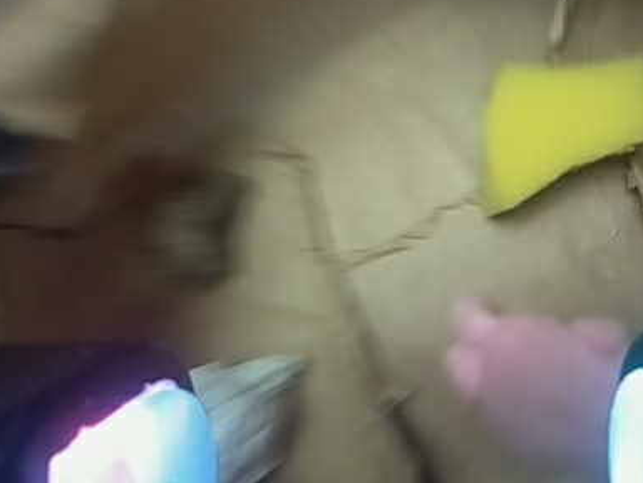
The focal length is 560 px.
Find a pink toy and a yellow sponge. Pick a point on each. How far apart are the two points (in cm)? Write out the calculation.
Pink toy: at (541, 376), depth ≈ 15.6 cm
Yellow sponge: at (560, 118), depth ≈ 16.5 cm
Difference across the image ≈ 7.5 cm
Depth difference = 16.5 - 15.6 = 0.9 cm
Distance = √(difference across the image² + depth difference²) = √(7.5² + 0.9²) = 7.6 cm
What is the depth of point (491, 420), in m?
0.171
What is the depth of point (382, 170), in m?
0.203
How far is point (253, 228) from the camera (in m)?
0.203
